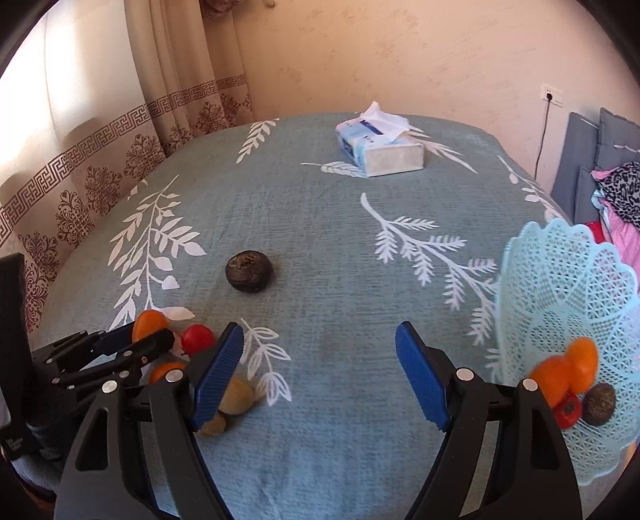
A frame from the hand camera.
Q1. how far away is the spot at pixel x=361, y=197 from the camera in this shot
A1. 0.278 meters.

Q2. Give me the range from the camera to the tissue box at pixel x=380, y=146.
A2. 0.280 meters.

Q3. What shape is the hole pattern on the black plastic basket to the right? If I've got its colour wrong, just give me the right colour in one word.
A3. Blue

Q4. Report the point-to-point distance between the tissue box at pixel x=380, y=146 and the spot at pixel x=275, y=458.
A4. 0.332 meters.

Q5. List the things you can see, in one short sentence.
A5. I can see a tissue box, a light blue basket, orange, red, brown and tan fruit-like items, a patterned tablecloth, curtains and a wall socket with a cable.

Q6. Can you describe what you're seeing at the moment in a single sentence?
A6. My black gripper with blue pads is over a table with a leaf-patterned grey-green cloth, where a few fruit-like items lie near a tissue box and a light blue basket holding more of them.

